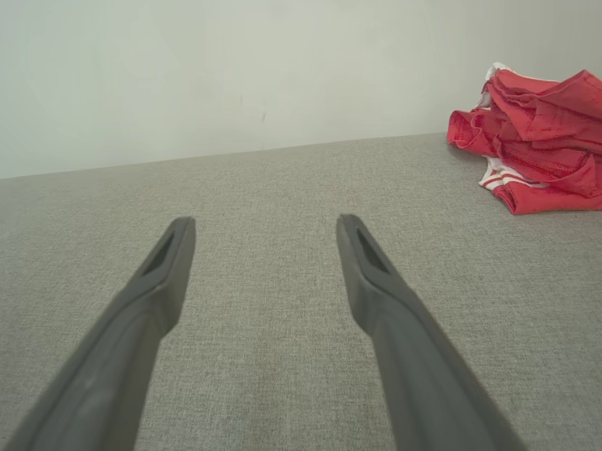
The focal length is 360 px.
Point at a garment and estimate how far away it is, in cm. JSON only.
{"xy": [598, 147], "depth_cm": 25.6}
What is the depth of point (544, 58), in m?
0.542
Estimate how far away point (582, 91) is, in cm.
24.0
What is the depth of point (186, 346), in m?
0.213
